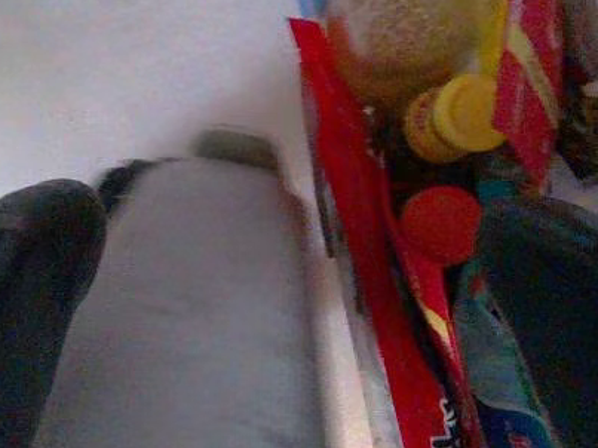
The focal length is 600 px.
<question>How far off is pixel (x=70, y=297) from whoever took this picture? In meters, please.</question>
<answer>0.088</answer>
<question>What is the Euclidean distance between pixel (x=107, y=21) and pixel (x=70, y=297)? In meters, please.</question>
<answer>0.549</answer>
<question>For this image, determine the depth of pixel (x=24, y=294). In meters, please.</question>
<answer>0.070</answer>
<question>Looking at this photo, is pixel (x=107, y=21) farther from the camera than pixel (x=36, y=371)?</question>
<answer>yes</answer>
